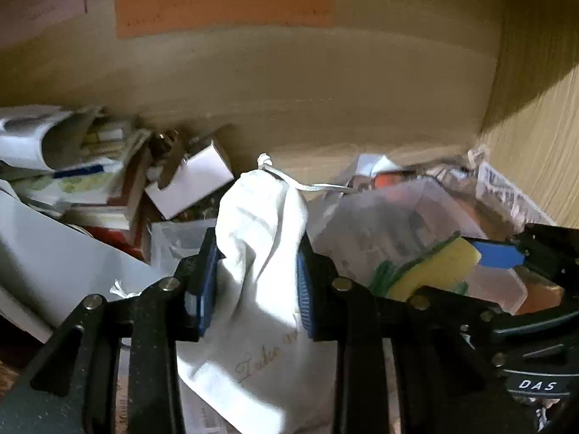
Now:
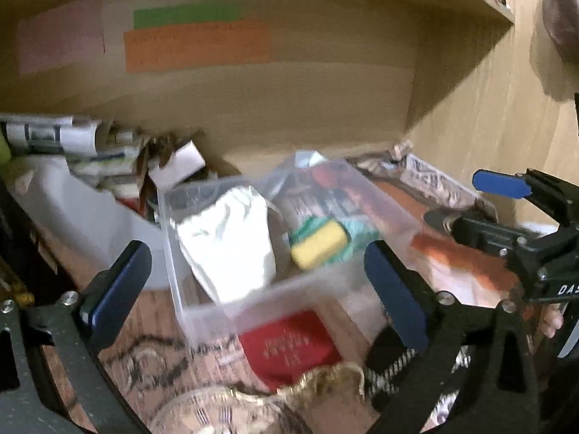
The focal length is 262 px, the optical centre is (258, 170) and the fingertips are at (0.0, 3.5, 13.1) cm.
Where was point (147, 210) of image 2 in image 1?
[145, 244]
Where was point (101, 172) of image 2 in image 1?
[64, 199]
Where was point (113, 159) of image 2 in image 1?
[84, 175]
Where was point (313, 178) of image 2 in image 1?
[379, 194]
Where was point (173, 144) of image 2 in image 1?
[184, 145]
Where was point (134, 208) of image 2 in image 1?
[123, 244]
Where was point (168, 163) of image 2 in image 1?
[175, 176]
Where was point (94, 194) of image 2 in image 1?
[57, 229]
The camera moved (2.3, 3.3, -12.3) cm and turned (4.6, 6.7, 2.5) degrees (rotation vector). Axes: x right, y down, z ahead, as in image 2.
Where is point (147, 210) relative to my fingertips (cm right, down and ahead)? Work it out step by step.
Match in image 1: (145, 244)
Lens distortion: noticeable, but triangulation still works here
With the camera's turn undone = (145, 244) rotated by (-4.6, -6.7, -2.5) degrees = (107, 279)
Disparity in y = 279 - 210 = 69 px
Pixels from centre = 279 - 170 = 109 px
Depth = (focal length · move down - pixels from centre · move ahead) / disparity = (262 · 3.3 - 109 · (-12.3)) / 69 = (864.6 - (-1340.7)) / 69 = 2205.3 / 69 = 32.0 cm
Right of the camera ≈ -14.6 cm
Down from the camera ≈ 5.3 cm
Offset = (right, down, depth) - fingertips = (-14.6, 5.3, 32.0) - (0.0, 3.5, 13.1) = (-14.6, 1.8, 18.9) cm
Is that point where the fingertips would close? no
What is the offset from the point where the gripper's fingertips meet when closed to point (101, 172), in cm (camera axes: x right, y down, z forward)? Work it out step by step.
Match in image 1: (64, 199)
Lens distortion: too large to triangulate
Estimated depth ≈ 24.4 cm
Right of the camera ≈ -16.8 cm
Down from the camera ≈ 0.3 cm
Offset = (right, down, depth) - fingertips = (-16.8, 0.3, 24.4) - (0.0, 3.5, 13.1) = (-16.8, -3.2, 11.3) cm
Is that point where the fingertips would close? no
